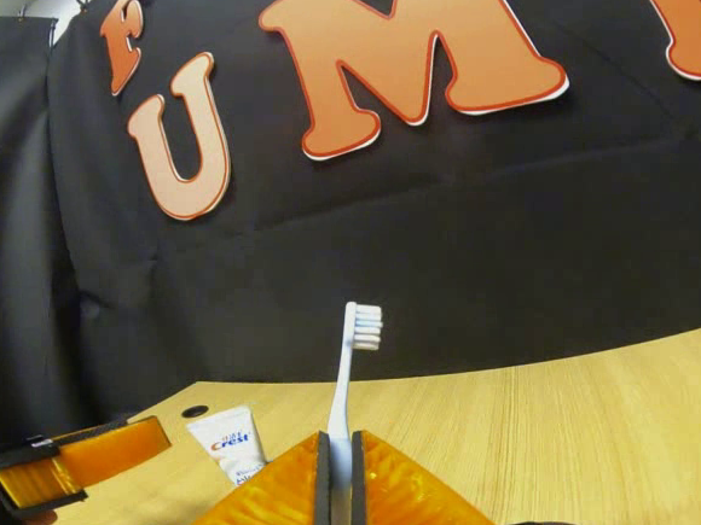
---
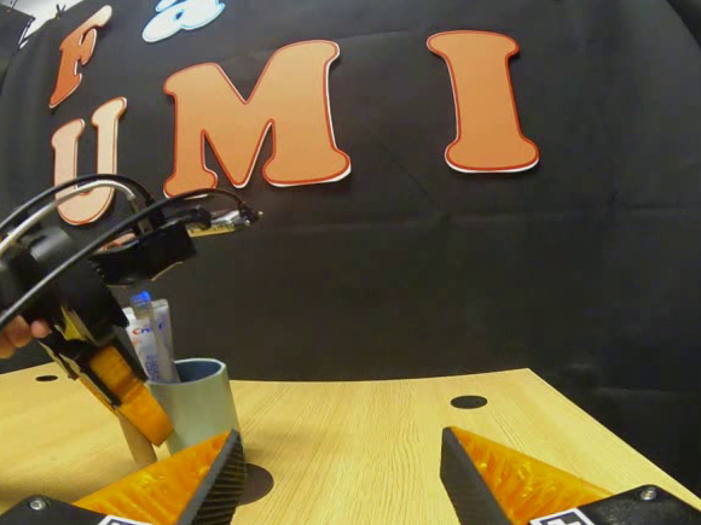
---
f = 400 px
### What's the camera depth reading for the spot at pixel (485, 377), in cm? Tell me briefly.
That's 61.5 centimeters.

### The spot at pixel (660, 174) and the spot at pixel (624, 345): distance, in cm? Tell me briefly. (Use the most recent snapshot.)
Close to 36.5 centimeters.

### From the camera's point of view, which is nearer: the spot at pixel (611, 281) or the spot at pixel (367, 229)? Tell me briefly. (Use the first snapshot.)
The spot at pixel (611, 281) is nearer the lens.

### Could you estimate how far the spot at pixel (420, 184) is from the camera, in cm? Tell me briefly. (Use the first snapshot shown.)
Close to 50.1 centimeters.

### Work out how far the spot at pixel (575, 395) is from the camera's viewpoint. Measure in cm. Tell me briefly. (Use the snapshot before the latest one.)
Roughly 38.9 centimeters from the viewpoint.

